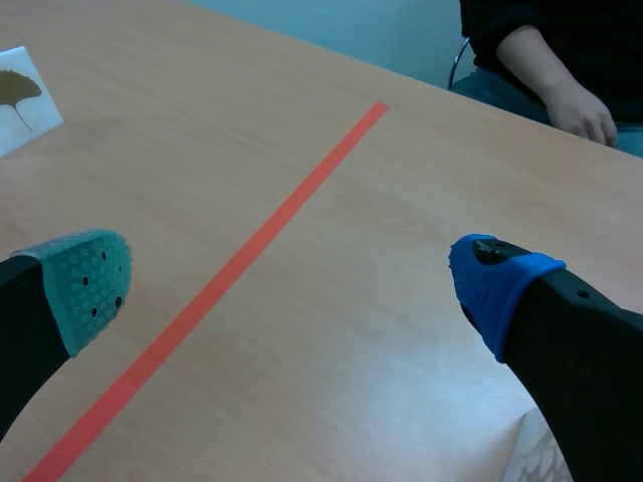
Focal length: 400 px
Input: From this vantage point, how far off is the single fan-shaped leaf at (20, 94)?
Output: 44.7cm
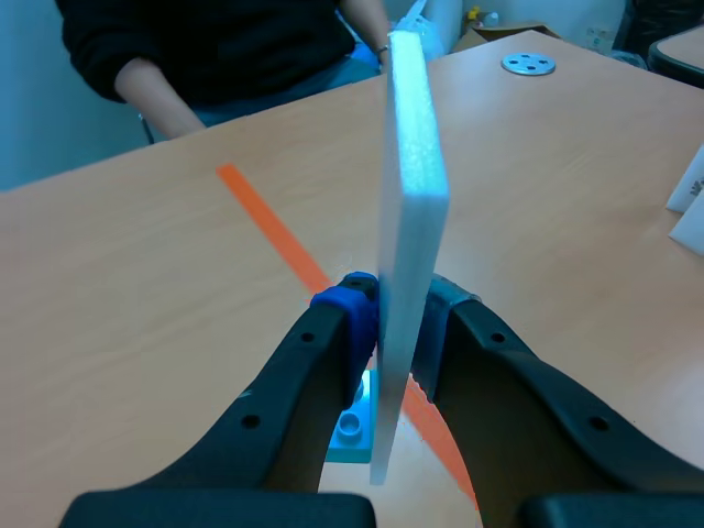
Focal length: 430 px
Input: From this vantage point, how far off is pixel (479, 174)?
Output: 44.7cm
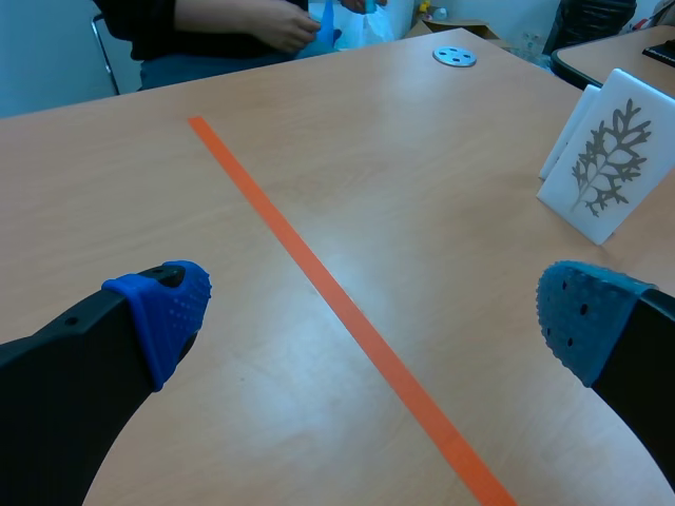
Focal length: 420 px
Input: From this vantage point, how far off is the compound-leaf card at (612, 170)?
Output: 40.1cm
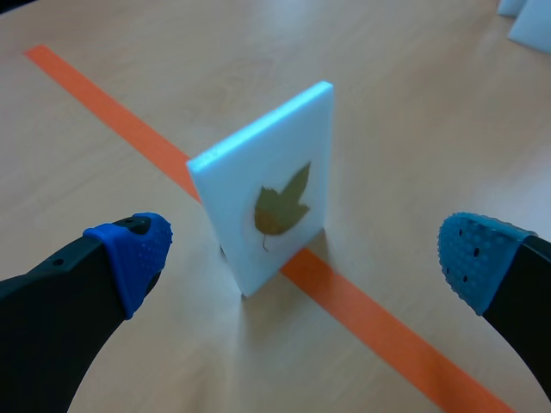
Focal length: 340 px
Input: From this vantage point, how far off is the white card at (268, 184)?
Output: 12.7cm
